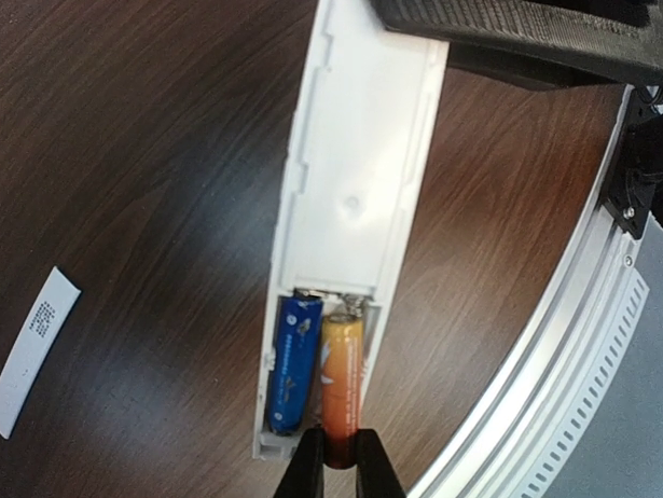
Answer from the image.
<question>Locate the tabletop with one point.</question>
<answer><143, 149></answer>
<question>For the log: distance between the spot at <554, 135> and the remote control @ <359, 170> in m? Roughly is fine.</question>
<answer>0.30 m.</answer>
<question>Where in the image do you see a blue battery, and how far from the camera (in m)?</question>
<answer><293, 359>, 0.08 m</answer>
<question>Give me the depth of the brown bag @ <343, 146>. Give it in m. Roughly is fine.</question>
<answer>Not in view.</answer>
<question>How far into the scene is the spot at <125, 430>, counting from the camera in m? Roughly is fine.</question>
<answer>0.20 m.</answer>
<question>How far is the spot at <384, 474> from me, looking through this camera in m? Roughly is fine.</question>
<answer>0.07 m.</answer>
